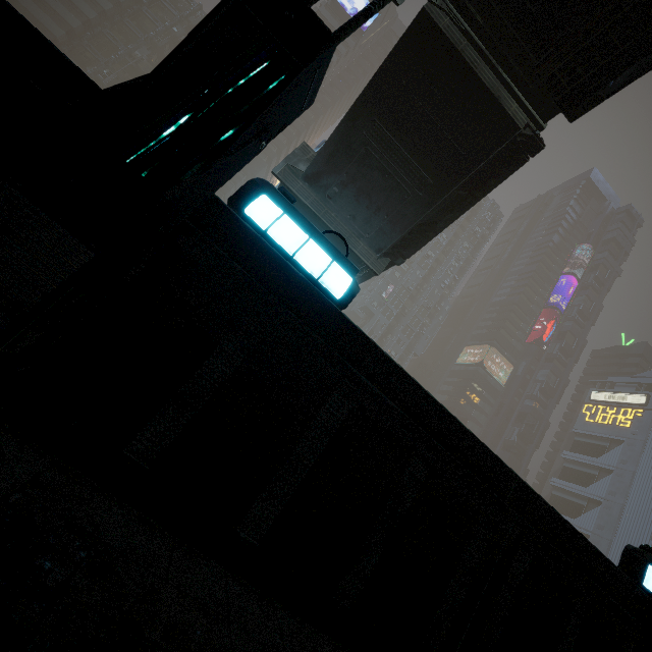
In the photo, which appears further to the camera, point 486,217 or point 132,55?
point 486,217

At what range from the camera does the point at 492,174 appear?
10375mm

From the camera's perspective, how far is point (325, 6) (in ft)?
210

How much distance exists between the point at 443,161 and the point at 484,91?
1964mm

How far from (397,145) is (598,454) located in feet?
247

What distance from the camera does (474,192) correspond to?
426 inches

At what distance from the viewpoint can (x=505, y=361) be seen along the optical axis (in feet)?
258

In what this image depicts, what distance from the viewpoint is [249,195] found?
2.70 metres

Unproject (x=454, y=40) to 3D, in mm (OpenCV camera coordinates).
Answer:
(3490, -7738, 8828)

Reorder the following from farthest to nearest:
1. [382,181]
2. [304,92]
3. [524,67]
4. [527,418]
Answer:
[527,418] > [382,181] > [524,67] > [304,92]

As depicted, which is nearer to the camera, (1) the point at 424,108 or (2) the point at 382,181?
(1) the point at 424,108

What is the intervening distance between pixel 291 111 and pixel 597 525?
75.1 meters

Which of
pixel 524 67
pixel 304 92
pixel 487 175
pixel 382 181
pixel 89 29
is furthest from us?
pixel 89 29

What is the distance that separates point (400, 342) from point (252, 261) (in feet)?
221

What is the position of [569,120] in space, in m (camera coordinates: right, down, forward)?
(5.85, -4.92, 7.82)

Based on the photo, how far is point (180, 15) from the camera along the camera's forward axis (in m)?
55.8

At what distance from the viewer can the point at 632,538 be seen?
48594 mm

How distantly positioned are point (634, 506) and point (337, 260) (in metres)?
73.8

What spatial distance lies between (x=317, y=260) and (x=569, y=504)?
7781cm

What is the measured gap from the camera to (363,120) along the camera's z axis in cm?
1049

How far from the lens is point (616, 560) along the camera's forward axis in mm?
48188

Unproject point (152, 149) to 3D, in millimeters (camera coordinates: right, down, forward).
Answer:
(-1100, -1119, 2064)

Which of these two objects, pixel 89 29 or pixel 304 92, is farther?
pixel 89 29
